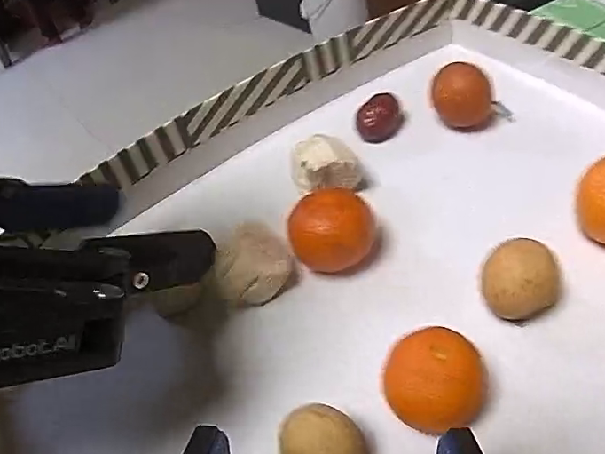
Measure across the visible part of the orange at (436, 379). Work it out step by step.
Physical size ~ 3.1 cm
Edge pixels: (384, 395), (485, 365)
Apparent size = sqrt((485 - 384)**2 + (395 - 365)**2) = 105 px
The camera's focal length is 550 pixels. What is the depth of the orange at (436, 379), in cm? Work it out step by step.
Distance from the camera = focal length * physical size / apparent size = 550 * 3.1 / 105 = 16.2 cm
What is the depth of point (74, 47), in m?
2.646
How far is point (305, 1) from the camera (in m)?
1.718
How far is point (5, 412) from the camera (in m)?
0.194
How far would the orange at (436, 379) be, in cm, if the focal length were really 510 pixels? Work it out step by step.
Distance from the camera = focal length * physical size / apparent size = 510 * 3.1 / 105 = 15.1 cm
